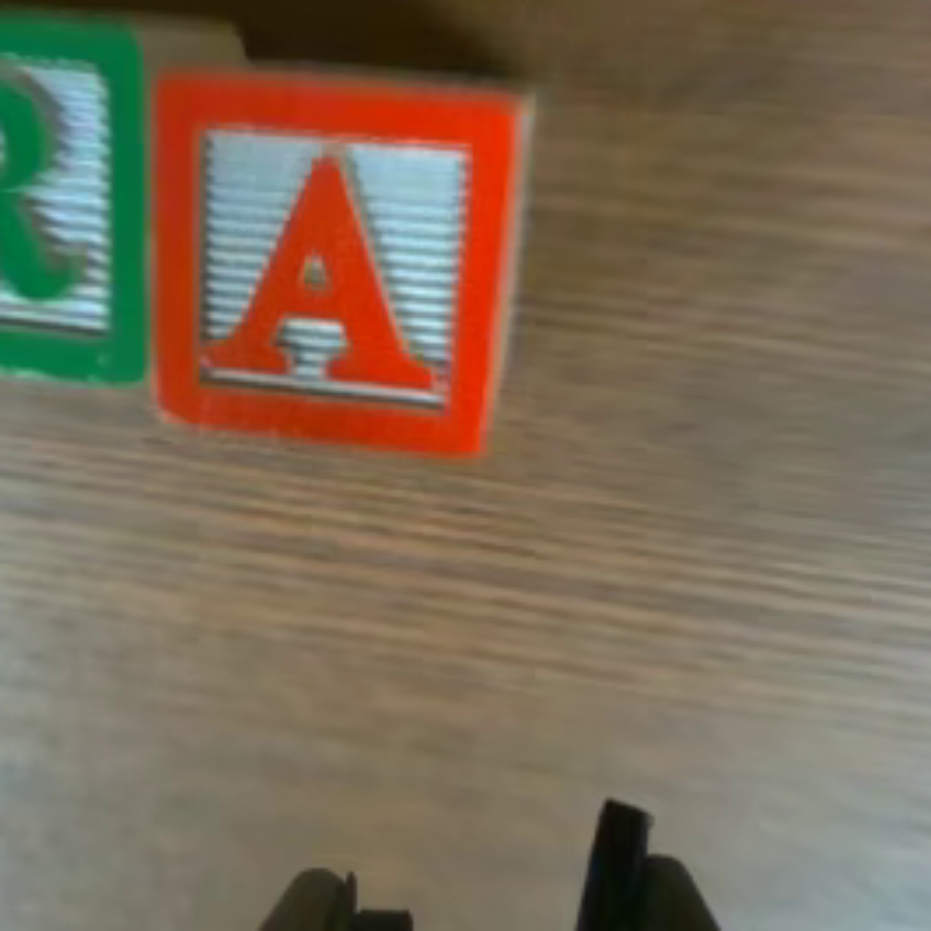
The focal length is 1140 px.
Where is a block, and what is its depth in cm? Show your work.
Pixel: (334, 176)
Opposite edges: (156, 242), (512, 275)
Size in the image = √((512 - 156)² + (275 - 242)²) = 358 px
Real size ≈ 3.2 cm
Depth = focal length × real size / size in the image = 1140 × 3.2 / 358 = 10.2 cm
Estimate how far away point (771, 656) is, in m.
0.14
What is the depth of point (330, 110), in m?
0.09
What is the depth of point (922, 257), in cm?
12.0
